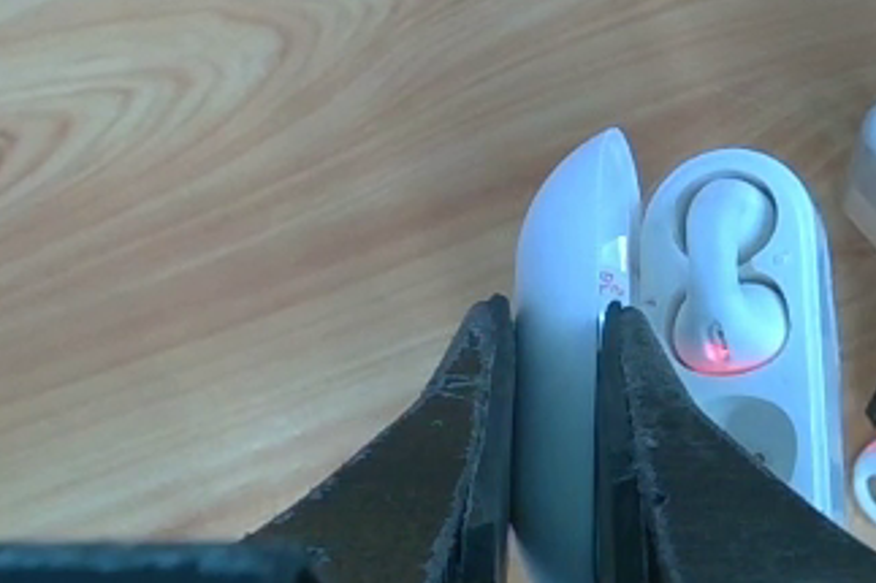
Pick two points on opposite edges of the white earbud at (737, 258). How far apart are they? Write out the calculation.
True size ≈ 2.6 cm
Endpoints: (724, 372), (746, 183)
Size in pixels = √((746 - 724)² + (372 - 183)²) = 190 px
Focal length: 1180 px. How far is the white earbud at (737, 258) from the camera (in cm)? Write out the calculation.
Distance from the camera = focal length · true size / size in pixels = 1180 · 2.6 / 190 = 16.1 cm
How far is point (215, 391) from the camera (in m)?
0.334
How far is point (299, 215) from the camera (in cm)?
34.5
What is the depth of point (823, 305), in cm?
15.4
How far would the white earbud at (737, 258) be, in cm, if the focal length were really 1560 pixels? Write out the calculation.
Distance from the camera = focal length · true size / size in pixels = 1560 · 2.6 / 190 = 21.3 cm
